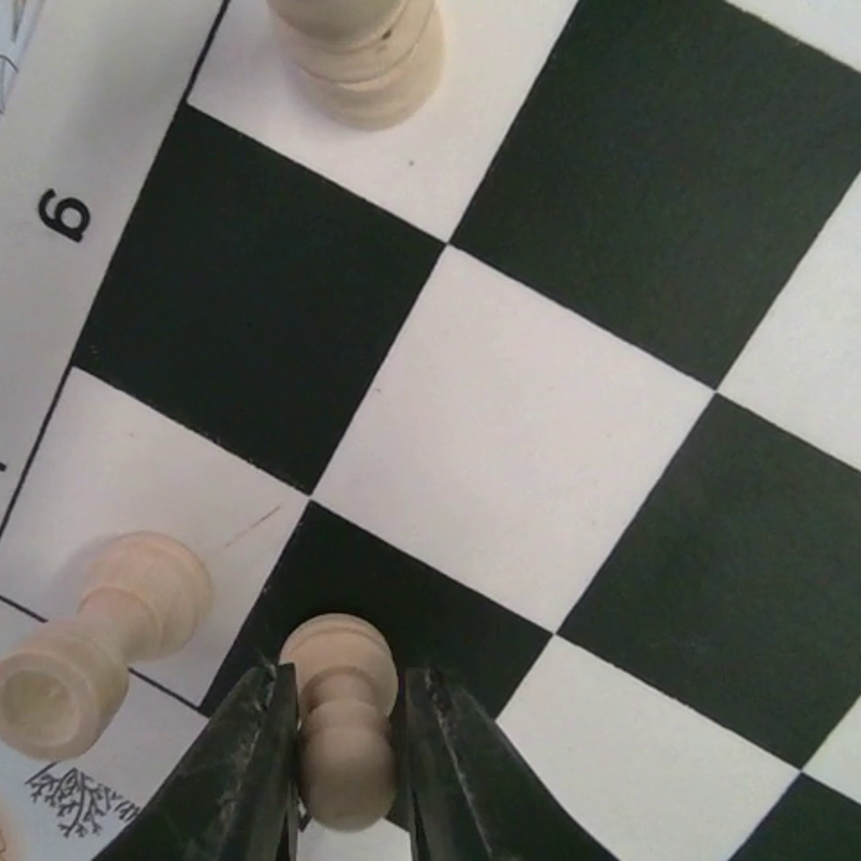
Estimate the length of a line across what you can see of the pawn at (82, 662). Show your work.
Real span ~ 3.3 cm
Opposite edges: (6, 744), (188, 550)
Span in pixels = sqrt((188 - 6)**2 + (744 - 550)**2) = 266 px
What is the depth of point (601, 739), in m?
0.105
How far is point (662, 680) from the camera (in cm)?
10.2
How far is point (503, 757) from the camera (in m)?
0.067
